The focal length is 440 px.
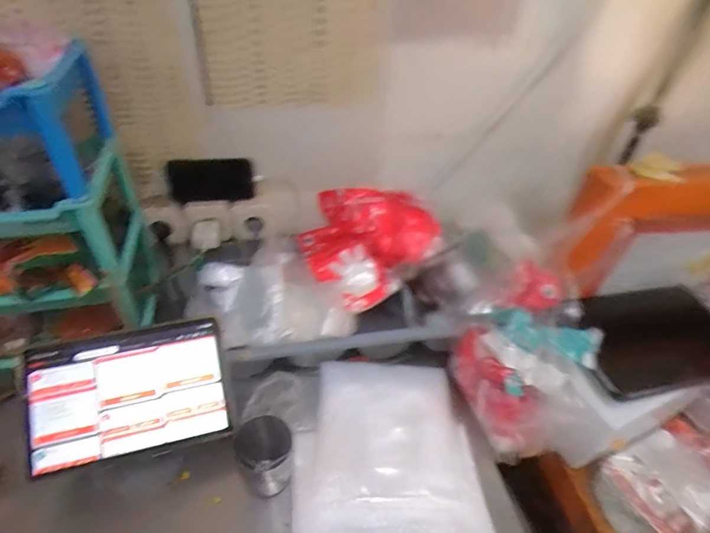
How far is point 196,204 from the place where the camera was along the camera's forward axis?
33.05 inches

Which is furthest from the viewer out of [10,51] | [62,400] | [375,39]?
[375,39]

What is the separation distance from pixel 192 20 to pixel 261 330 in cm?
47.5

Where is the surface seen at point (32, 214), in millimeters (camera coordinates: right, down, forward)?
(-406, -65, 552)

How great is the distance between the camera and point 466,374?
0.661 m

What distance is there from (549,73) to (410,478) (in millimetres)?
731

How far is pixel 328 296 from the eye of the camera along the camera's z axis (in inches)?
30.04

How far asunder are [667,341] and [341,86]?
700 mm

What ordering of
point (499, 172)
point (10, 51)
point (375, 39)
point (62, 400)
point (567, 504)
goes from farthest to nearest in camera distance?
point (499, 172), point (375, 39), point (567, 504), point (62, 400), point (10, 51)

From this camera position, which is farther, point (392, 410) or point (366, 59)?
point (366, 59)

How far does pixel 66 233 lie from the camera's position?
0.602 m

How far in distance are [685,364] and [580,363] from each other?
0.255 meters

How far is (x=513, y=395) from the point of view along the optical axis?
1.992 feet

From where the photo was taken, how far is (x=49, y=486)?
604 millimetres

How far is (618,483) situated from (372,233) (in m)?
0.576

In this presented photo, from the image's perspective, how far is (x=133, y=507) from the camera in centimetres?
60.4

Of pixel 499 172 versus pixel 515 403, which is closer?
pixel 515 403

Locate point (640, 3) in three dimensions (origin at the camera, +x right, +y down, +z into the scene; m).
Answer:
(0.567, -0.523, 0.873)

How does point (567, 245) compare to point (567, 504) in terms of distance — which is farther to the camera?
point (567, 504)

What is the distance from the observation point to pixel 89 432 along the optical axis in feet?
1.903

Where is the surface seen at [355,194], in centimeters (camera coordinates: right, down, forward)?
(0.1, -14.5, 88.5)

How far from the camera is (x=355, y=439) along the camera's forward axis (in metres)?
0.647

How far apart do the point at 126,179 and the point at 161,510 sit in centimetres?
50.0
